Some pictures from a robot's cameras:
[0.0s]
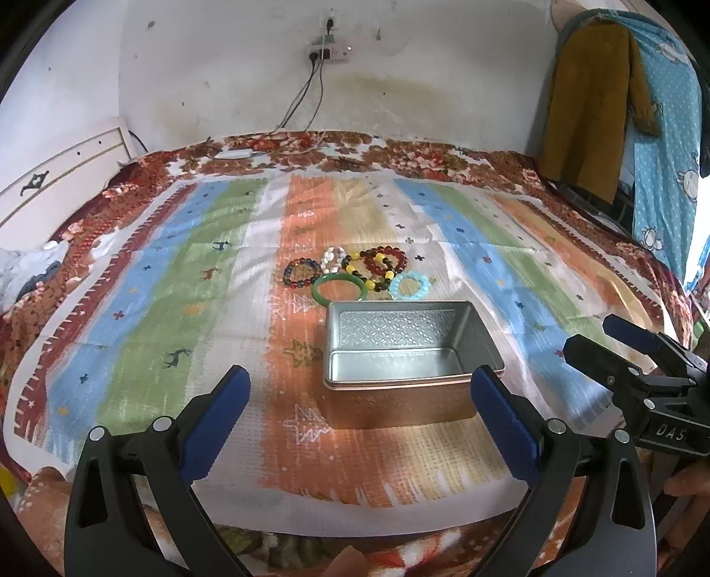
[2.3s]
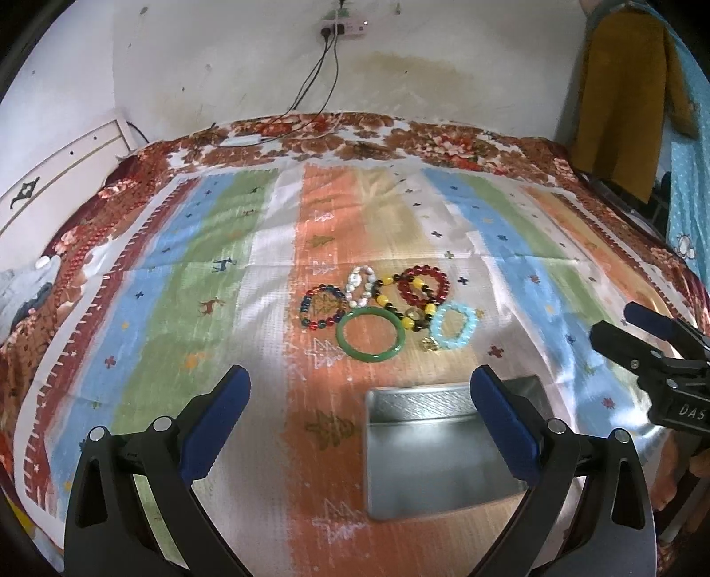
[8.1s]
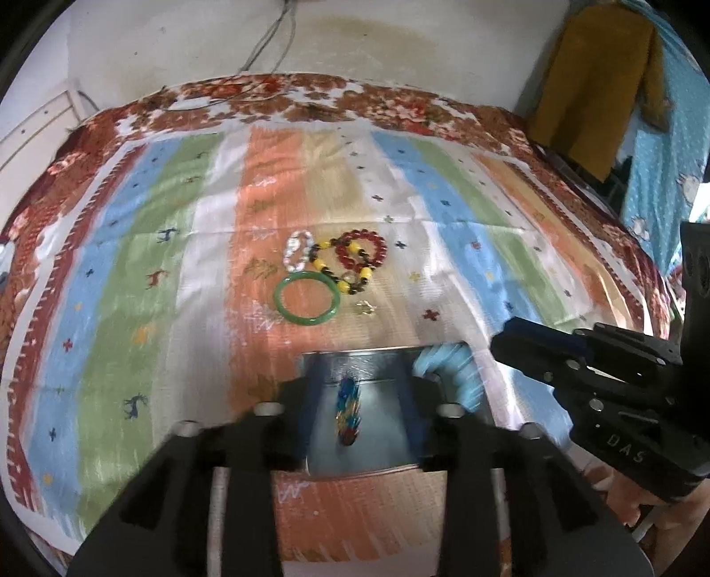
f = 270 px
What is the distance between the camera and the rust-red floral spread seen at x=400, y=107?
Its depth is about 80.1 cm.
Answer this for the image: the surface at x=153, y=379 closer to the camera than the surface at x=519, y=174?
Yes
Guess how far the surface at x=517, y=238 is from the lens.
Roughly 48.6 cm from the viewpoint.
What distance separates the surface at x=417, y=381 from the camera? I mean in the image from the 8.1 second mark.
9.3 cm or so.
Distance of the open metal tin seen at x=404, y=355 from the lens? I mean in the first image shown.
It's about 28.5 cm away.
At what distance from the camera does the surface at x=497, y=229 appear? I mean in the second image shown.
Estimated at 48.1 cm.
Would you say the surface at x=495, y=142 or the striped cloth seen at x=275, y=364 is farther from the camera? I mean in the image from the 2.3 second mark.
The surface at x=495, y=142 is the more distant one.
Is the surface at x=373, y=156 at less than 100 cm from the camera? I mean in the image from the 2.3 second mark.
Yes
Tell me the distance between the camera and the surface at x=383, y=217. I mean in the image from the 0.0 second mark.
Its depth is about 55.9 cm.
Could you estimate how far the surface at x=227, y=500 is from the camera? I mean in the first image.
The camera is 13.5 cm from the surface at x=227, y=500.
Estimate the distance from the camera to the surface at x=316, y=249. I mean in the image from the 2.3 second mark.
I'd say 39.9 cm.
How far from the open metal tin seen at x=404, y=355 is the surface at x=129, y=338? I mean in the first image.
Estimated: 33.6 cm.
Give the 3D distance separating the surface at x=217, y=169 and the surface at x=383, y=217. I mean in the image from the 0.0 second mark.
About 63.9 cm, straight-line.
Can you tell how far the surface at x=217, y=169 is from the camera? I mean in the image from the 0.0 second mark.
Roughly 77.7 cm from the viewpoint.
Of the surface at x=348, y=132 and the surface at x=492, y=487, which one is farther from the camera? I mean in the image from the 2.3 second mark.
It's the surface at x=348, y=132.
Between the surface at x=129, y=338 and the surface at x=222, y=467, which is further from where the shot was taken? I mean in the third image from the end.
The surface at x=129, y=338 is further.
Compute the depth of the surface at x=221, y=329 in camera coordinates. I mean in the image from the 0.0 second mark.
The depth is 28.2 cm.
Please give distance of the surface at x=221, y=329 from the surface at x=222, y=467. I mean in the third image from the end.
Just about 16.1 cm.
